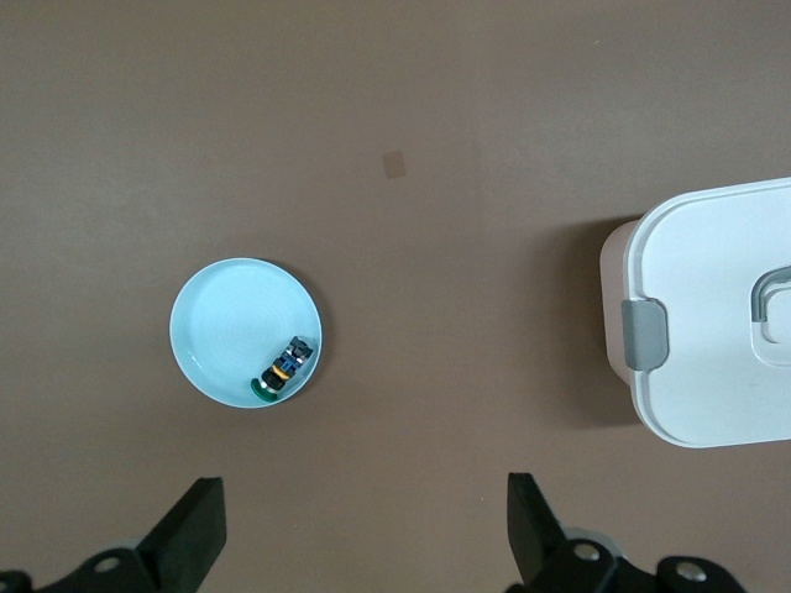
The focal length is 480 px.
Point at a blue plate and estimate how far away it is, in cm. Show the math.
Position in the image: (237, 314)
Edge pixels: (171, 332), (321, 332)
Size in pixels = 321 - 171 = 150 px
True size ≈ 18.4 cm
Distance from the camera = focal length × true size / size in pixels = 480 × 18.4 / 150 = 58.9 cm
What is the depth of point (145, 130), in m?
0.562
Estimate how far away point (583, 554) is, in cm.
10.2
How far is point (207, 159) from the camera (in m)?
0.565
